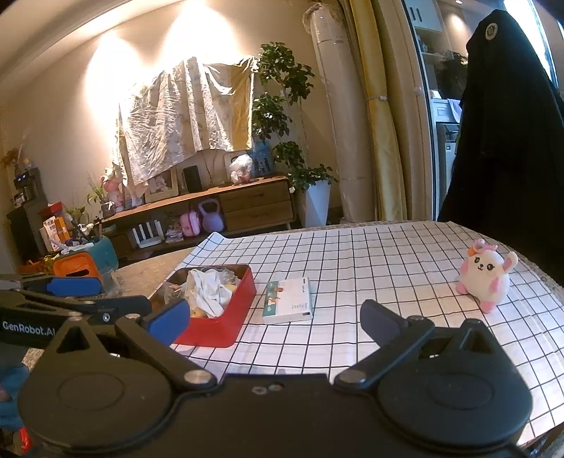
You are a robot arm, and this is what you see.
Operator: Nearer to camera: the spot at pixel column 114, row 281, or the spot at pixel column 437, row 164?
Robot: The spot at pixel column 114, row 281.
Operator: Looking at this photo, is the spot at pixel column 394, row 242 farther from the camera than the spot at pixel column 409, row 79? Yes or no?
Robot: No.
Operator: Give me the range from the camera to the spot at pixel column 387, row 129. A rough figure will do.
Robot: ~5 feet.
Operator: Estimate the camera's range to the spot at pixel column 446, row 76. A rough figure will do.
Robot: ~5 feet.
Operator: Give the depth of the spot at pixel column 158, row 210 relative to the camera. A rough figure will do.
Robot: ~7 feet.
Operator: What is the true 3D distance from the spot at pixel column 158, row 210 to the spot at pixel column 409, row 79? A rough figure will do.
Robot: ~7 feet.
